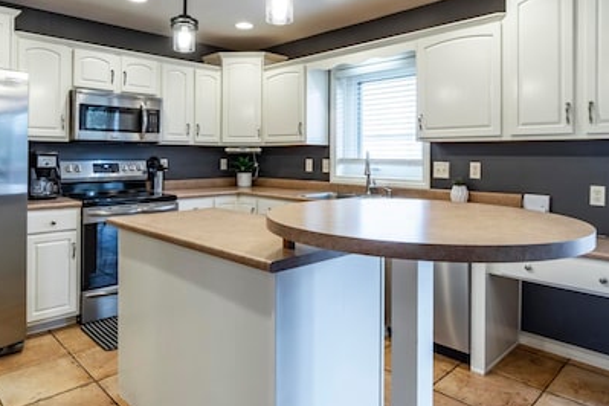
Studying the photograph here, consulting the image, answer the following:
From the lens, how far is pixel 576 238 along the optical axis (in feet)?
3.48

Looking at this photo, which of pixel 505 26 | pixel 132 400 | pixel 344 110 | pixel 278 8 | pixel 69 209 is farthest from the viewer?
pixel 344 110

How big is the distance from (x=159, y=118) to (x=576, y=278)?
3261mm

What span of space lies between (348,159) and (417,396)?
2907 mm

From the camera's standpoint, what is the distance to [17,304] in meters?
2.79

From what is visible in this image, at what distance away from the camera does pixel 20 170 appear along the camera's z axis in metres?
2.70

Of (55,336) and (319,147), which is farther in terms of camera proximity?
(319,147)

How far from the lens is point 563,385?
262 centimetres

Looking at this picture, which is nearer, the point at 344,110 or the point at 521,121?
the point at 521,121

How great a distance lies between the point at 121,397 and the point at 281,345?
4.65 ft

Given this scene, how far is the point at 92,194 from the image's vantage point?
11.7 ft

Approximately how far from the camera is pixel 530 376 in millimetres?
2715

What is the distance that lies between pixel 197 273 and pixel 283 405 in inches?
21.4

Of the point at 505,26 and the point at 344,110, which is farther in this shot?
the point at 344,110

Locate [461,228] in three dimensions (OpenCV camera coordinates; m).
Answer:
(0.40, 0.06, 1.18)

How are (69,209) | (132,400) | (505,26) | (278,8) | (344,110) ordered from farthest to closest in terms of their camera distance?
1. (344,110)
2. (69,209)
3. (505,26)
4. (132,400)
5. (278,8)

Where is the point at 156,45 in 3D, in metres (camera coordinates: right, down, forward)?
(-1.46, -1.56, 4.12)

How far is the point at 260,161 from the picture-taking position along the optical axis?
4903mm

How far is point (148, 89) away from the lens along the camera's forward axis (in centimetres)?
379

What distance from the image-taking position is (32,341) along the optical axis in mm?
3032

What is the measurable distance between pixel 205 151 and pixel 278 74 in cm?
118

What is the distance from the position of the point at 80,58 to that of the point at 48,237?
1.41m

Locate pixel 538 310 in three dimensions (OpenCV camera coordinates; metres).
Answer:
(1.51, 0.68, 3.04)
